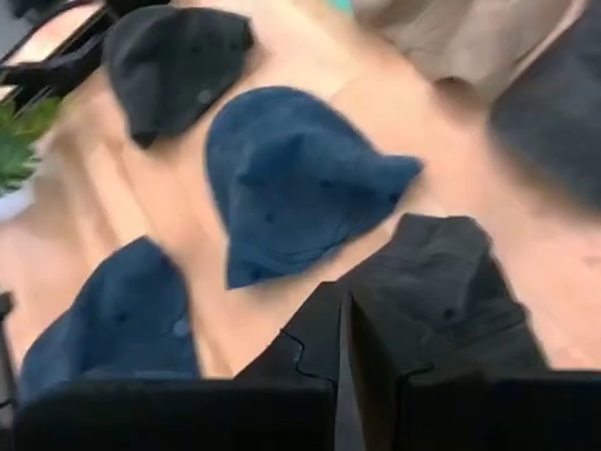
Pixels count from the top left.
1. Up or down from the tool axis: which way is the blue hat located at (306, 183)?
Down.
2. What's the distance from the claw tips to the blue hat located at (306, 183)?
0.263 metres.
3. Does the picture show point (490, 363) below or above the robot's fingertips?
Below.
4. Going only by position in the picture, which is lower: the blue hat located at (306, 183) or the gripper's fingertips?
The gripper's fingertips.
